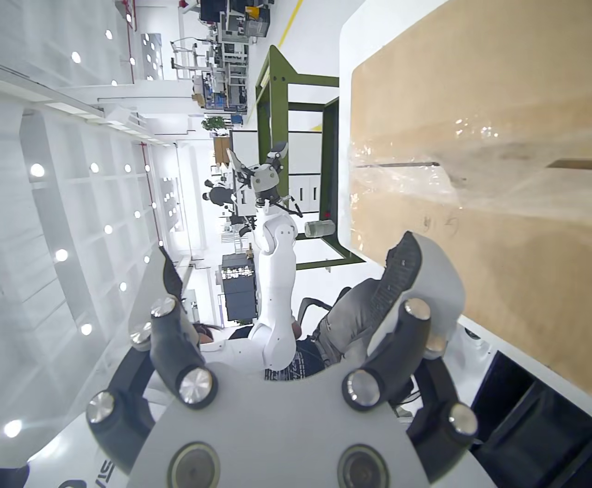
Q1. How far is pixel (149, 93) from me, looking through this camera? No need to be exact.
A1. 15 ft.

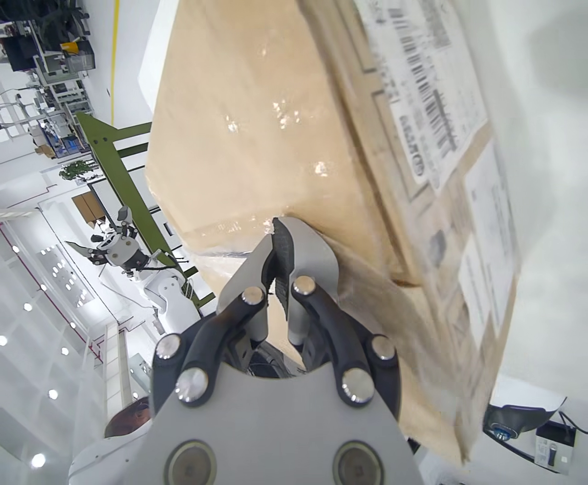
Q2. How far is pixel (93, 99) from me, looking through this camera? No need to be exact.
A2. 11 ft.

